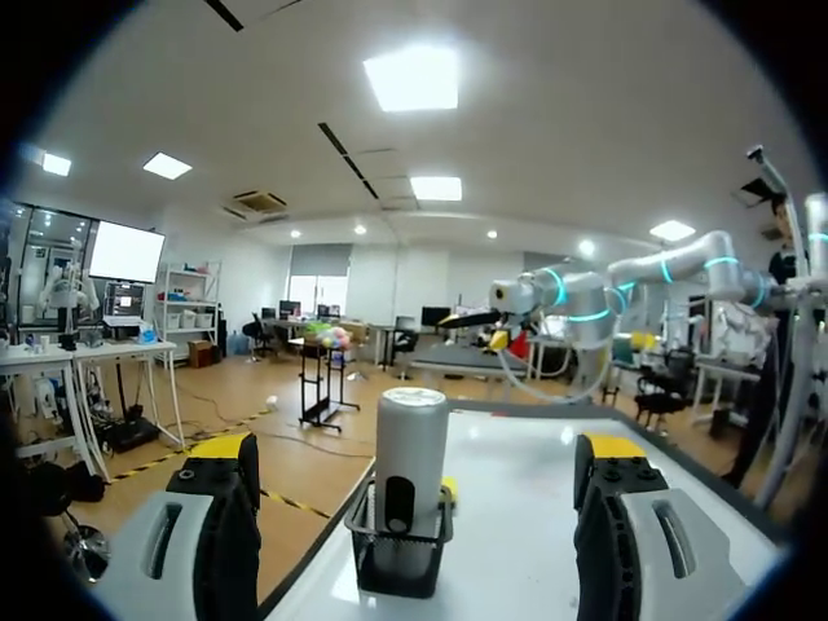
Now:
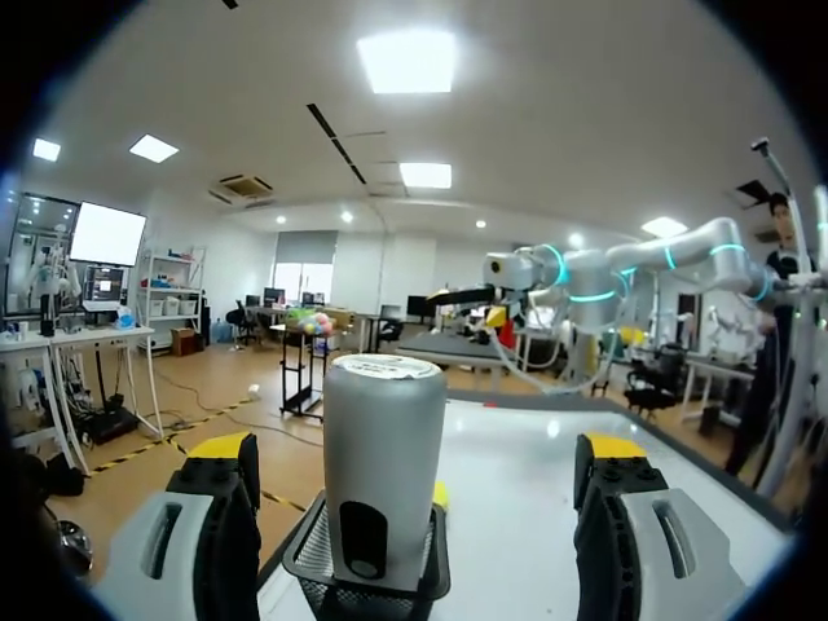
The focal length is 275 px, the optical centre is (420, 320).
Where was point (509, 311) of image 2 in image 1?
[510, 334]
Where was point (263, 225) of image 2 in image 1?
[277, 239]
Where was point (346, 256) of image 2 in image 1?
[360, 268]
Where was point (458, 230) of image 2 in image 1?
[470, 241]
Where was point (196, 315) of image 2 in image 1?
[212, 327]
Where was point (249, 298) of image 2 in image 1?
[264, 310]
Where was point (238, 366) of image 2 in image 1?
[256, 378]
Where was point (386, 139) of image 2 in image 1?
[396, 154]
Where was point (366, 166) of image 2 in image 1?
[378, 181]
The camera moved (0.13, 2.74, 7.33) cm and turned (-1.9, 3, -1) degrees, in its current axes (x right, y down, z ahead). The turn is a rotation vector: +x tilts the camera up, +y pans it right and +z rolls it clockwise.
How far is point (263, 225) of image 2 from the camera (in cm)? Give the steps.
Match in image 1: (277, 239)
Lens distortion: too large to triangulate
Estimated depth ≈ 463.9 cm
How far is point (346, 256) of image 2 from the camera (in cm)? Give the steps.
Match in image 1: (360, 268)
Lens distortion: small
Without the rotation = (360, 268) rotated by (1.9, -3, 1) degrees = (345, 257)
Disparity in x = 345 − 346 = -1 px, too small to triangulate
Estimated depth ≈ 492.7 cm
